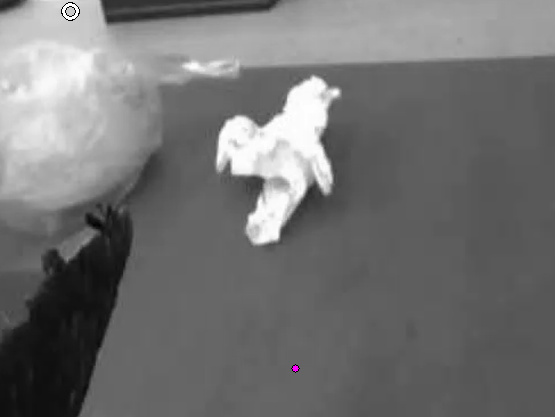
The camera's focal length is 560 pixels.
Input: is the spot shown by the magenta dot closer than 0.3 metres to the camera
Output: yes
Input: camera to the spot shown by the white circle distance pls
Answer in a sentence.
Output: The camera is separated from the spot shown by the white circle by 0.720 metres.
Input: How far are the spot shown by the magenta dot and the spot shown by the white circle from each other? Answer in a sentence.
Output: As the crow flies, the spot shown by the magenta dot to the spot shown by the white circle is 0.625 metres.
